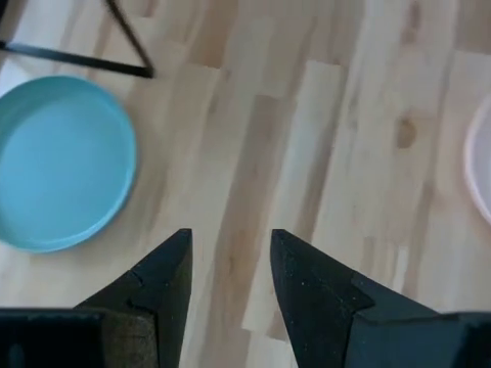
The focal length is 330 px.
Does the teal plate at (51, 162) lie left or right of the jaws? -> Left.
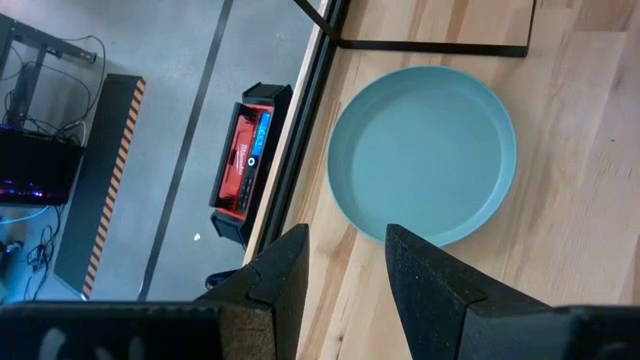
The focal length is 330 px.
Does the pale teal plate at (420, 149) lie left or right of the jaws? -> Right.
